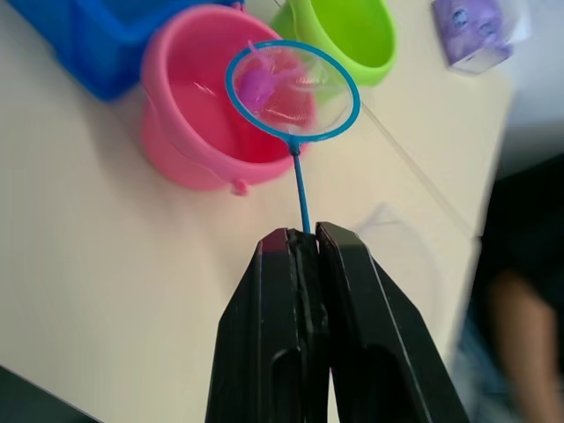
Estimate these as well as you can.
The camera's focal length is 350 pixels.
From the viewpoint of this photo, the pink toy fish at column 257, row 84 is 7.7 inches away.
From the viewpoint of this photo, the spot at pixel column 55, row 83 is 9.6 inches away.
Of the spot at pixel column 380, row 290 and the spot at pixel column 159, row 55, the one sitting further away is the spot at pixel column 159, row 55.
